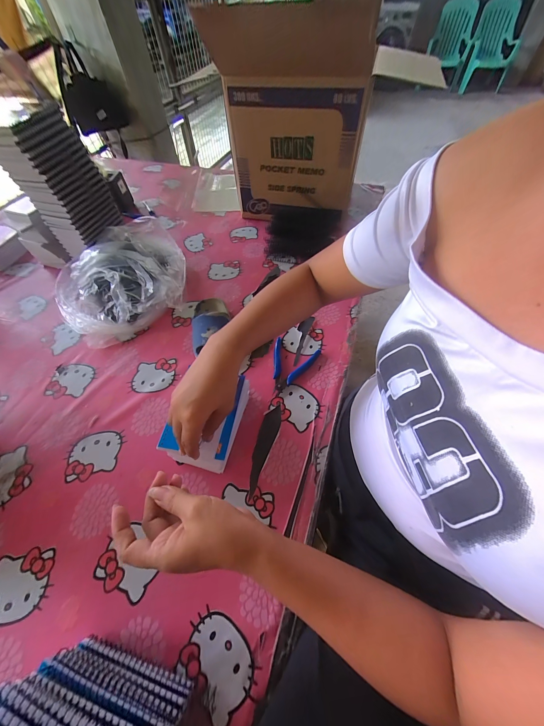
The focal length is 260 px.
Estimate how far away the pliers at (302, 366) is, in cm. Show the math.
Opposite edges: (280, 337), (280, 390)
Physical size across the view ≈ 9.9 cm
Apparent size = 390 − 337 = 53 px
Distance from the camera = focal length × physical size / apparent size = 260 × 9.9 / 53 = 48.6 cm
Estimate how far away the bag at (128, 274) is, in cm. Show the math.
Opposite edges: (66, 323), (175, 242)
Physical size across the view ≈ 29.2 cm
Apparent size = √((175 − 66)² + (323 − 242)²) = 136 px
Distance from the camera = focal length × physical size / apparent size = 260 × 29.2 / 136 = 55.8 cm
